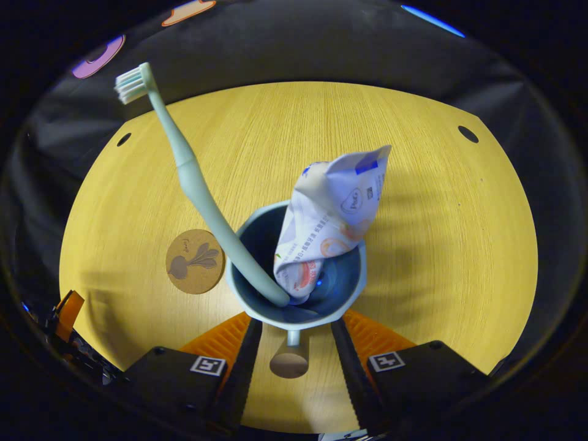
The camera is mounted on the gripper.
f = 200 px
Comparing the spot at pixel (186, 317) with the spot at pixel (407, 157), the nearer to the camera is the spot at pixel (186, 317).
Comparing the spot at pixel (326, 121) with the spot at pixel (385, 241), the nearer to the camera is the spot at pixel (385, 241).
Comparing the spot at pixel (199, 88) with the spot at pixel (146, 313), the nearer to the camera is the spot at pixel (146, 313).
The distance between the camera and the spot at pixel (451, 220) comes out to 0.184 m.
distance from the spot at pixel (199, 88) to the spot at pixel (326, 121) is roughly 0.341 m
